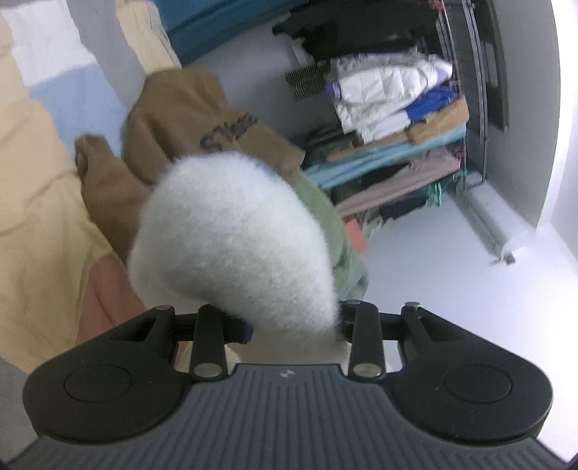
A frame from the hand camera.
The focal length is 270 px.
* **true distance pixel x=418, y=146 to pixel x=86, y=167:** 6 feet
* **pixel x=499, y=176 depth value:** 6 feet
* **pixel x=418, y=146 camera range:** 5 feet
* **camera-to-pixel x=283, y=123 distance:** 7 feet
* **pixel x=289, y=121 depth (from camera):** 7 feet
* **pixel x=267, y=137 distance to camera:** 2 feet
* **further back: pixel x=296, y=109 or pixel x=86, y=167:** pixel x=296, y=109
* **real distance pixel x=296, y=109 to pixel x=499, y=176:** 7 feet
